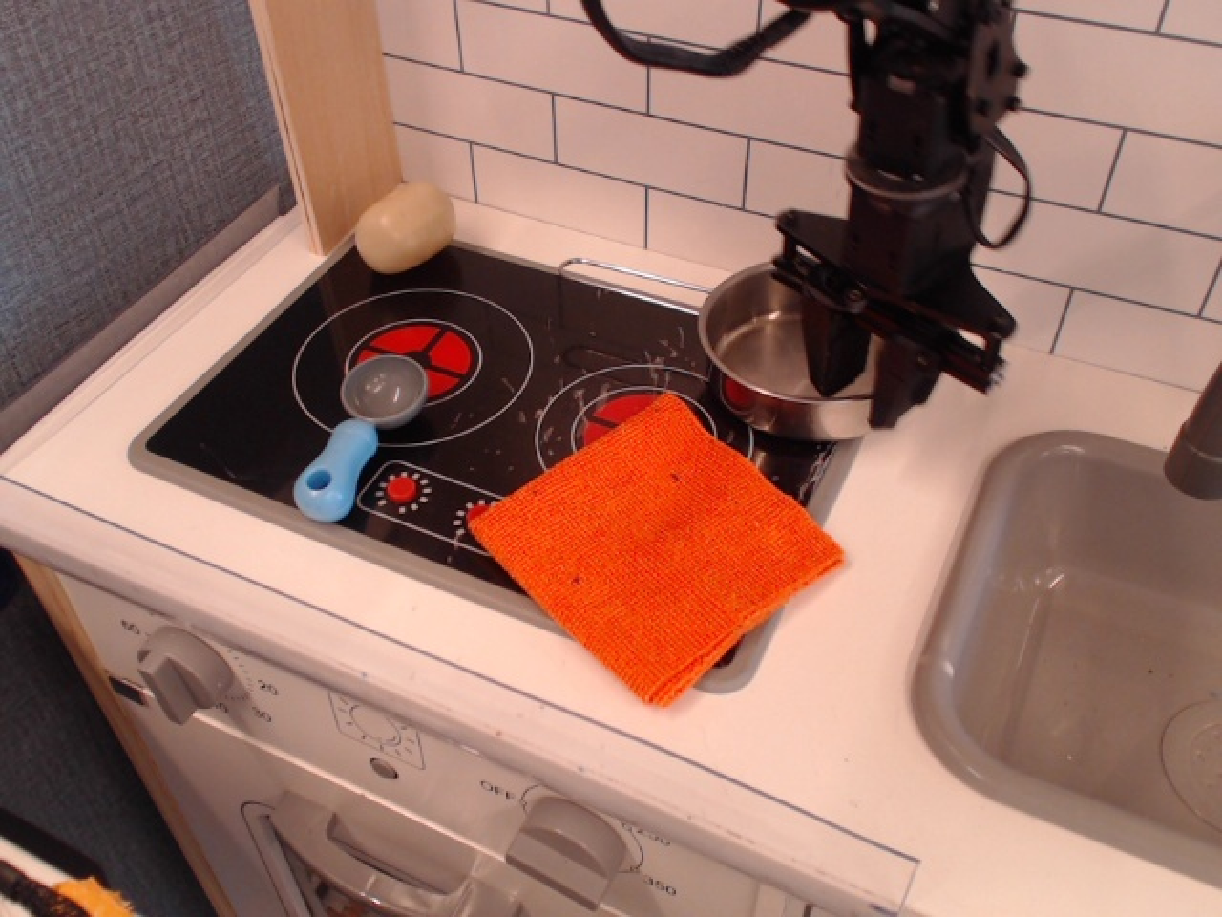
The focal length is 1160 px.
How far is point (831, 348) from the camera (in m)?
0.450
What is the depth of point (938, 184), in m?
0.377
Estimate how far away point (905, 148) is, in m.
0.371
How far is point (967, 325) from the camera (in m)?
0.397
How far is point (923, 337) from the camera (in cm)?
41.6
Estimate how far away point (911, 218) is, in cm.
38.5
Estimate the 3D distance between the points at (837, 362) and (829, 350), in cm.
1.2
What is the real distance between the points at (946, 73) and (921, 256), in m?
0.065
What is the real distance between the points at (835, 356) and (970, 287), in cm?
6.3
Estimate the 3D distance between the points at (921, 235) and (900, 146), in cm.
3.5
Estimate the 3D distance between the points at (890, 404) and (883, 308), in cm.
3.6
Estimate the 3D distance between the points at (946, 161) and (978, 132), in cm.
1.5
